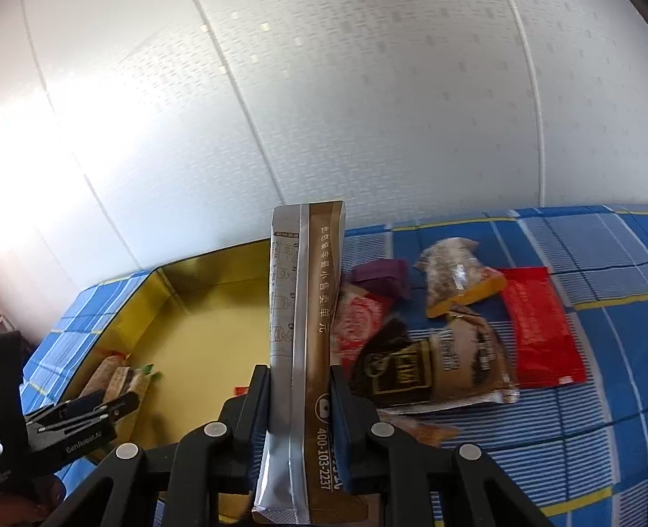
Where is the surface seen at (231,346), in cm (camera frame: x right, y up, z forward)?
(-9.2, -8.3, 27.5)

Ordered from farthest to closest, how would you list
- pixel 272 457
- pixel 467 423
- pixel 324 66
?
pixel 324 66, pixel 467 423, pixel 272 457

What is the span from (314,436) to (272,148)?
1.233 ft

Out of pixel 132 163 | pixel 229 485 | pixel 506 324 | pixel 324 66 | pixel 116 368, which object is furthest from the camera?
pixel 132 163

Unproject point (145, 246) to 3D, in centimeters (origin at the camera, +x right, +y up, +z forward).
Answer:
(-37.0, 4.4, 53.2)

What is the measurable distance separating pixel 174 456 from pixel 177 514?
0.066 feet

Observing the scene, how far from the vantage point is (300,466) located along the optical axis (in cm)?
8.8

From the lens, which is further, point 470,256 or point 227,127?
point 227,127

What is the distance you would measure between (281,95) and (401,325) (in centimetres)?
31.8

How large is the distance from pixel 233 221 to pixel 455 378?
0.411 meters

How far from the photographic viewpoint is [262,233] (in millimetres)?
474

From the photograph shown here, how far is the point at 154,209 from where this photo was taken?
475mm

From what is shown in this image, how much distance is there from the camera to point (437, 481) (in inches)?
2.34

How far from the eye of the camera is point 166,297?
394 millimetres

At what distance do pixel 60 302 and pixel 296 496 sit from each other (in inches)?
47.43

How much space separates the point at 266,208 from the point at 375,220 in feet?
0.545

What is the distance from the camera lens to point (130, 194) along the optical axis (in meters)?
0.460

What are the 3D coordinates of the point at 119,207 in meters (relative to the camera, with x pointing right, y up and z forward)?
(-0.407, 0.125, 0.481)

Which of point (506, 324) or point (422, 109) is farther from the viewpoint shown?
point (422, 109)

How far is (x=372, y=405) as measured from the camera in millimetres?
89

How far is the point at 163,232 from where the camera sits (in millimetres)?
504

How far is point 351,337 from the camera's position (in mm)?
217

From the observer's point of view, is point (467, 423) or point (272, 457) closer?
point (272, 457)
